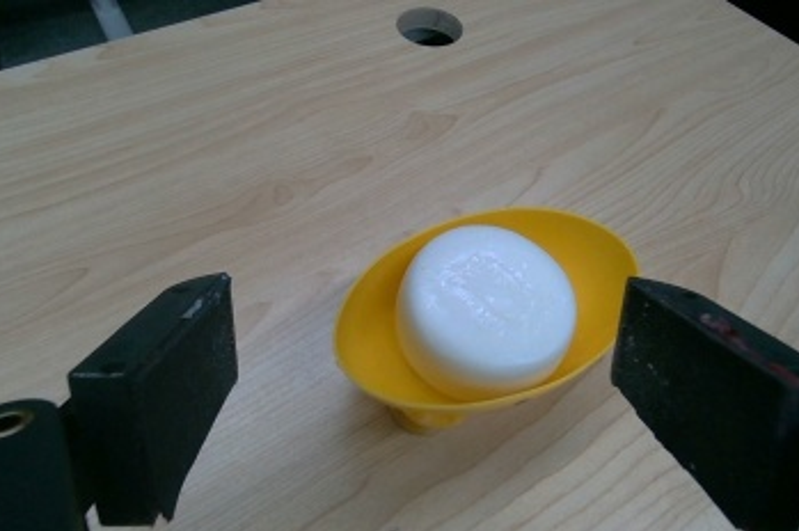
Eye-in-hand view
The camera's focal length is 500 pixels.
the round white soap bar at [484, 307] width estimate - 2.4 in
distance camera to the round white soap bar at [484, 307] - 6.9 in
depth of the yellow bowl at [589, 250] - 8.3 in
the yellow bowl at [589, 250] → the round white soap bar at [484, 307] length - 2.6 in
